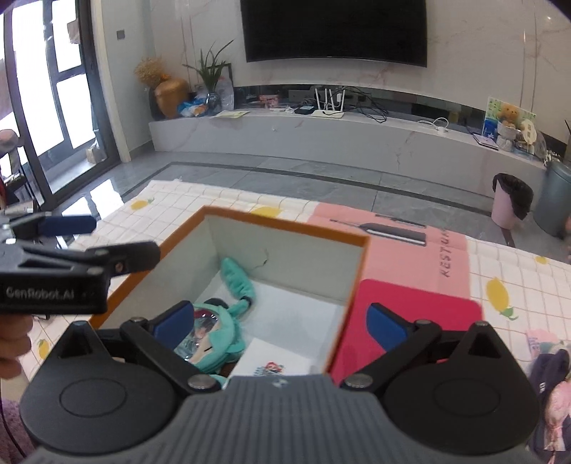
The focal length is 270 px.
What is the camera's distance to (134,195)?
1582mm

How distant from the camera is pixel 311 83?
1601 millimetres

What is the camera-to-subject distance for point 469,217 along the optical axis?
1114 millimetres

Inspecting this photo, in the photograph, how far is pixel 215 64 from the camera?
1675mm

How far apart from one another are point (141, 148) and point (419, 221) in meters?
2.476

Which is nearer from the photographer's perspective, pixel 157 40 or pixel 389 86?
pixel 389 86

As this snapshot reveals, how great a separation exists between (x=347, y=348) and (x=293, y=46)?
70.38 inches

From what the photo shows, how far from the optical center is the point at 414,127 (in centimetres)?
132.2

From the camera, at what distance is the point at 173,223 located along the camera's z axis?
19.91 inches

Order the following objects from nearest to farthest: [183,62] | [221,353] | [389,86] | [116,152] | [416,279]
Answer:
1. [221,353]
2. [416,279]
3. [389,86]
4. [183,62]
5. [116,152]

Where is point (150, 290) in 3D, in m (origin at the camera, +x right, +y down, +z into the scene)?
(-0.145, 0.056, 0.267)

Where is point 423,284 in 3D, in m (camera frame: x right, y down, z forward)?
(0.203, 0.063, 0.341)

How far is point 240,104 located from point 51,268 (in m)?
2.150

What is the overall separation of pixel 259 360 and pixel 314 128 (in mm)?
1541

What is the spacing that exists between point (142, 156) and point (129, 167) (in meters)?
0.227

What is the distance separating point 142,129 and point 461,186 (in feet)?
8.928

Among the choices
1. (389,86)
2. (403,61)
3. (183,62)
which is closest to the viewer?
(403,61)

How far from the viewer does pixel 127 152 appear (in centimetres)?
216.5

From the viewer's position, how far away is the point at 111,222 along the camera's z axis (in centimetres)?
53.7

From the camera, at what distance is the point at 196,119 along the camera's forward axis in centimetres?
185.5

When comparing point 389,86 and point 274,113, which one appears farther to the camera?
point 274,113

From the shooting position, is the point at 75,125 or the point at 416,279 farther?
the point at 75,125

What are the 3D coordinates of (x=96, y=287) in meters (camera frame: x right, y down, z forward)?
(-0.075, 0.019, 0.089)
